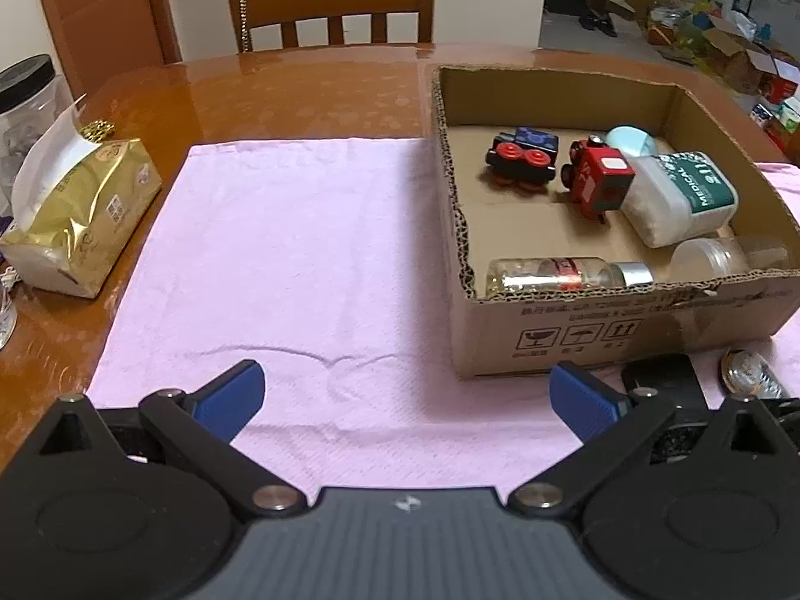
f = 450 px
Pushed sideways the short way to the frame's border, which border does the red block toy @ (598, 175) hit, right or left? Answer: Right
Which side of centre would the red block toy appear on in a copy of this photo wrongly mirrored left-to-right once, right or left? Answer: Left
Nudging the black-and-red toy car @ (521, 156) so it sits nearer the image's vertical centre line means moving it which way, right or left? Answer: Left
